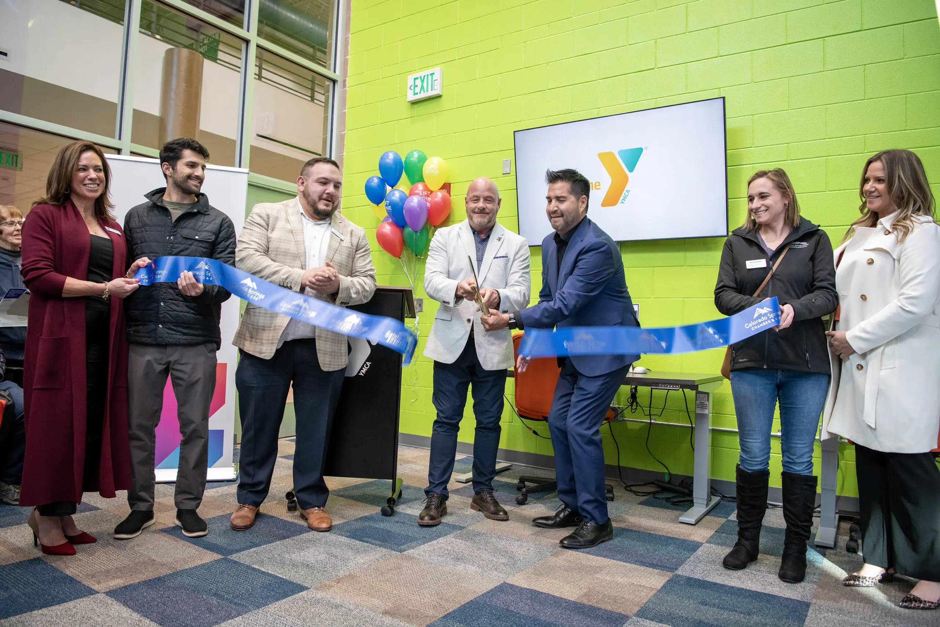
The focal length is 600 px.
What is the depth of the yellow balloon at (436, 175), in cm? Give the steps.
Endpoints: (435, 156), (435, 190)
Real size ≈ 26.3 cm
Size in pixels = 190 - 156 = 34 px
Distance = focal length * real size / size in pixels = 600 * 26.3 / 34 = 464.1 cm
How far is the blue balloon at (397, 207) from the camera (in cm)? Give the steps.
Endpoints: (400, 189), (398, 226)
Real size ≈ 28.3 cm
Size in pixels = sqrt((400 - 398)^2 + (226 - 189)^2) = 37 px
Distance = focal length * real size / size in pixels = 600 * 28.3 / 37 = 458.9 cm
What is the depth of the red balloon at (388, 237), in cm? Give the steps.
Endpoints: (391, 221), (391, 255)
Real size ≈ 26.0 cm
Size in pixels = 255 - 221 = 34 px
Distance = focal length * real size / size in pixels = 600 * 26.0 / 34 = 458.8 cm
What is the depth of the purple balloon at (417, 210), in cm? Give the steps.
Endpoints: (415, 194), (415, 231)
Real size ≈ 27.5 cm
Size in pixels = 231 - 194 = 37 px
Distance = focal length * real size / size in pixels = 600 * 27.5 / 37 = 445.9 cm
